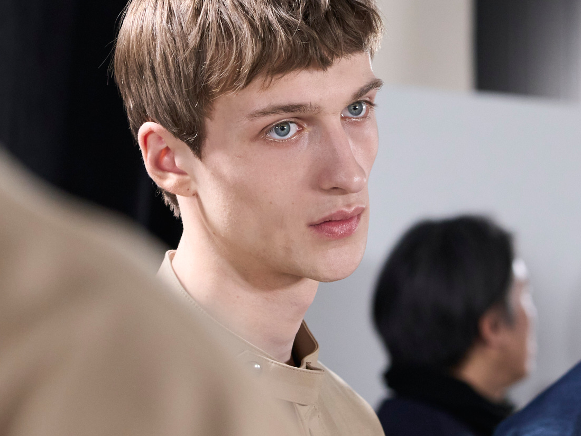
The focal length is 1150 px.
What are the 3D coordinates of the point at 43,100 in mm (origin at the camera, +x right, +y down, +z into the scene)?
(-419, -199, 1975)

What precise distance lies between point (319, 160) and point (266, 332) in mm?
158

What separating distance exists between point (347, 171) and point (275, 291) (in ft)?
0.41

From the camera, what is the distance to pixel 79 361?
11.7 inches

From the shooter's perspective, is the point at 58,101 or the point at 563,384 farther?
the point at 58,101

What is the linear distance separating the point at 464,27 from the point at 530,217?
2.13 m

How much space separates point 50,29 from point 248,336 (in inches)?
44.1

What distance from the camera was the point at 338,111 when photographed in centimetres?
102

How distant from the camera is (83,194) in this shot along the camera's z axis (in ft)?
6.87

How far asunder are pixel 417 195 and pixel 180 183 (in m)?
1.20

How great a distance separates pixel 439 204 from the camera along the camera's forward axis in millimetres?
2201

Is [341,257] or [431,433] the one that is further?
[431,433]

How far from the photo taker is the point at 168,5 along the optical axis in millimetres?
1020

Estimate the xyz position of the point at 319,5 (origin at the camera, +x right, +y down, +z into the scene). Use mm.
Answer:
(25, -184, 992)

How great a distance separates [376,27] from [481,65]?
2.55 metres

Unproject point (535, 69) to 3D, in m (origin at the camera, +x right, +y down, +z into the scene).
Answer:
(0.73, -0.45, 3.41)

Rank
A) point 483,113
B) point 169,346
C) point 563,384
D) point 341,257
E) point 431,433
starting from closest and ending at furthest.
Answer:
point 169,346 → point 341,257 → point 563,384 → point 431,433 → point 483,113

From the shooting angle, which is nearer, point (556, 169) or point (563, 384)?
point (563, 384)

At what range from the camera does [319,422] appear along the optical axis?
1000 millimetres

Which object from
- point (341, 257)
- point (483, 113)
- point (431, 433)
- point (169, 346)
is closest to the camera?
point (169, 346)

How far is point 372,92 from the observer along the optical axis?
3.46 feet

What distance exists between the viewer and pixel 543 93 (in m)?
3.40

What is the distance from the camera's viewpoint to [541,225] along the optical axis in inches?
88.9
